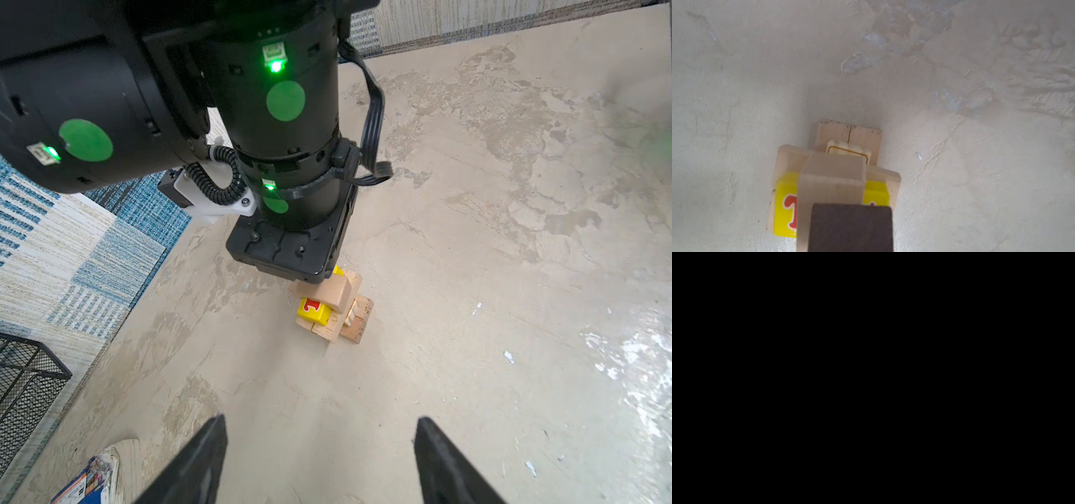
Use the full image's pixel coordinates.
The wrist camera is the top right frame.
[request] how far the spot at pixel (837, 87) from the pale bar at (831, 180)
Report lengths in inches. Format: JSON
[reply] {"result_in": 4}
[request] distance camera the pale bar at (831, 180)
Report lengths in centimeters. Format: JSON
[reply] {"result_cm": 10}
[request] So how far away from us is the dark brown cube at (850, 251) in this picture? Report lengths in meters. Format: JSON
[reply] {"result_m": 0.08}
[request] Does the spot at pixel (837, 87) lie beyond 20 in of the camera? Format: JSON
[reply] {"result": false}
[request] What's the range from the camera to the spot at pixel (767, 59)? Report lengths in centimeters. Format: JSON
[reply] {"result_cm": 19}
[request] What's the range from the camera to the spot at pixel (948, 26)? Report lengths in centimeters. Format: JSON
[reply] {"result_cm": 20}
